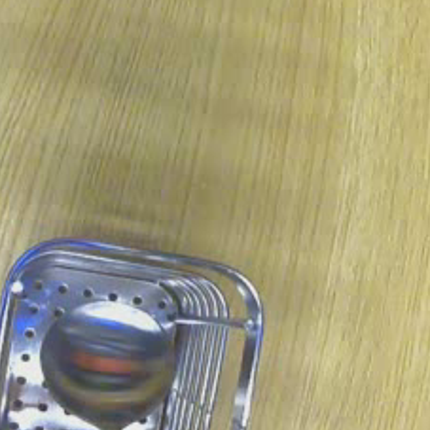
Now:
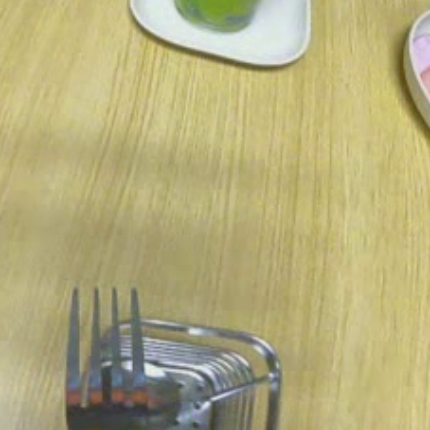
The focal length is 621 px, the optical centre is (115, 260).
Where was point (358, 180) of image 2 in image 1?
[371, 57]
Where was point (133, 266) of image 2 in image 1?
[88, 141]
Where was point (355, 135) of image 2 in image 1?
[370, 4]
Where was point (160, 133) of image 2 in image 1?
out of view
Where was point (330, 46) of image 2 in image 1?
out of view
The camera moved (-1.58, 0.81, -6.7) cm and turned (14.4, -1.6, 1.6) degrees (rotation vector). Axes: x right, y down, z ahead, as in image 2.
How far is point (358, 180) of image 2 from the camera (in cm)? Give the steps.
In image 1: (371, 57)
Lens distortion: too large to triangulate
Depth ~ 38.2 cm
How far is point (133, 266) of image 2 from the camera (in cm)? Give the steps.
In image 1: (88, 141)
Lens distortion: too large to triangulate
Depth ~ 34.6 cm
